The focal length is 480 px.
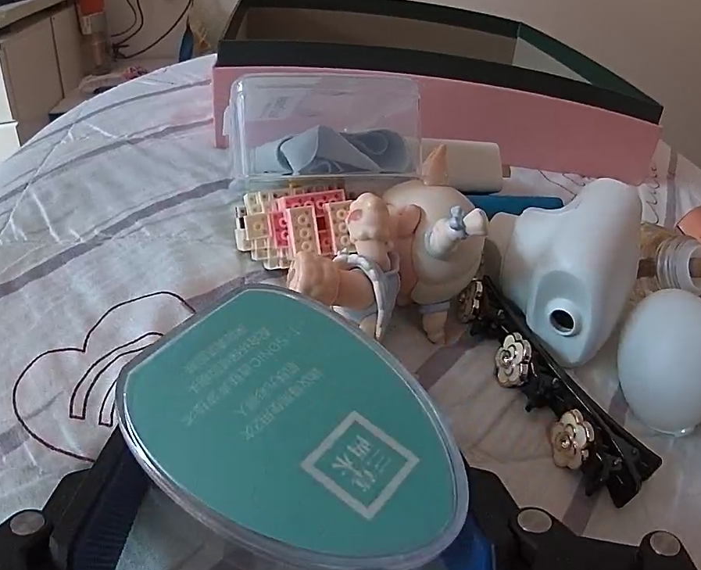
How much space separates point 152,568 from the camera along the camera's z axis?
3.33 inches

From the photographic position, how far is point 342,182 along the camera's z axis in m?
0.146

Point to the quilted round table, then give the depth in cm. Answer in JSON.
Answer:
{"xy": [35, 255], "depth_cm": 15.5}

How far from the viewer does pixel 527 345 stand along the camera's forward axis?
13.4cm

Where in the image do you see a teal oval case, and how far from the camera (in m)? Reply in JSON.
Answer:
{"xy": [291, 428], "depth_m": 0.085}

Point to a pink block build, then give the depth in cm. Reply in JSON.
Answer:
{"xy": [294, 224], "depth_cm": 13.9}

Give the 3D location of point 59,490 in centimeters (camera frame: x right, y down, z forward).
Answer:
(-5.5, 4.0, 7.5)

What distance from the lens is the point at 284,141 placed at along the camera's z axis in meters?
0.142

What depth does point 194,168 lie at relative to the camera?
21.6 cm

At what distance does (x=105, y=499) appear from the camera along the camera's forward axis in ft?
0.248

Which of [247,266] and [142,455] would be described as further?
[247,266]

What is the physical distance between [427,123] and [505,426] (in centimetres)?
17.4

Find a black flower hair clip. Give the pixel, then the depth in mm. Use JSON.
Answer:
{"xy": [559, 401], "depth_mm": 127}

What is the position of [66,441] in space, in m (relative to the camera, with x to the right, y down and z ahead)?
(-0.072, 0.040, 0.103)

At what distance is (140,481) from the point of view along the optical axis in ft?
0.309

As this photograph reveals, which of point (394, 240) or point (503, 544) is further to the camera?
point (394, 240)

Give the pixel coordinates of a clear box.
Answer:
(325,122)

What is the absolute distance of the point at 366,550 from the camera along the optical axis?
71 millimetres

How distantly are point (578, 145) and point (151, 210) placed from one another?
0.244m

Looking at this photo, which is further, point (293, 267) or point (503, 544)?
point (293, 267)

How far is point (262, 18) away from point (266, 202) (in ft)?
1.091

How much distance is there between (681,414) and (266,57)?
0.231 m
